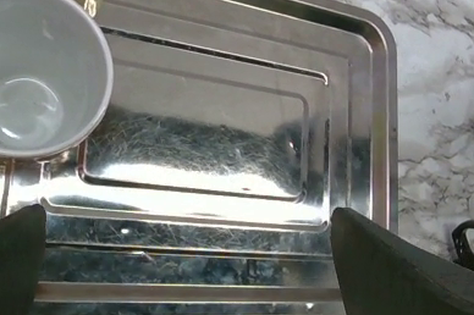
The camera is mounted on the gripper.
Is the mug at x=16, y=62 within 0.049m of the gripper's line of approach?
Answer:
no
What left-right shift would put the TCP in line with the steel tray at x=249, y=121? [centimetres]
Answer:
right by 4
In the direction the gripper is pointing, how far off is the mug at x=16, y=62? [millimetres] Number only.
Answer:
145
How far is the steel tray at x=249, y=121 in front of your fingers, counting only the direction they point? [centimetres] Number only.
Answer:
18
